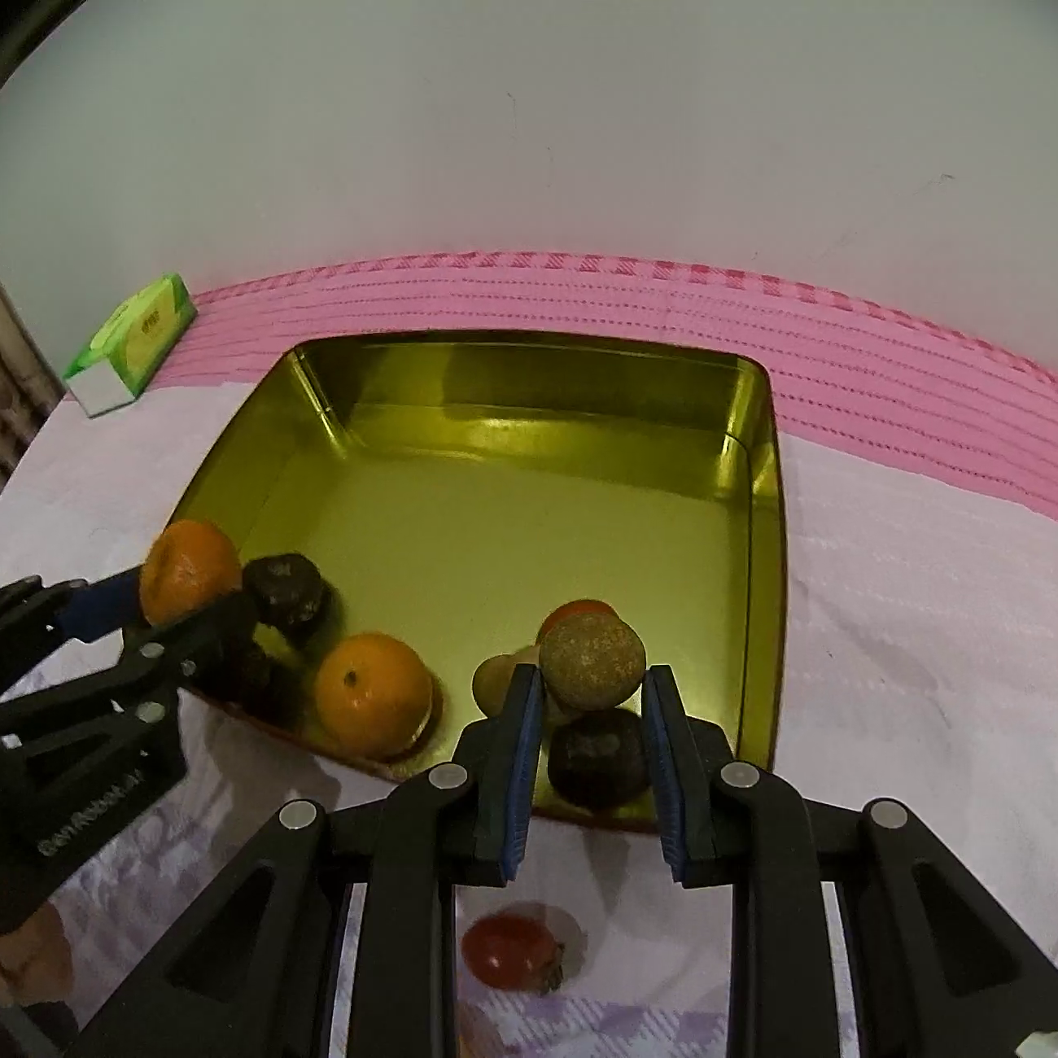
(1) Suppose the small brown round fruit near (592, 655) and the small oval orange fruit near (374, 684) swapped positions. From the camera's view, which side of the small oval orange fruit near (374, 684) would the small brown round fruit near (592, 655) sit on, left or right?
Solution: left
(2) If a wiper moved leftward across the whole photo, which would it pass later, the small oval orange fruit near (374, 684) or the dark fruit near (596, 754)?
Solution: the small oval orange fruit
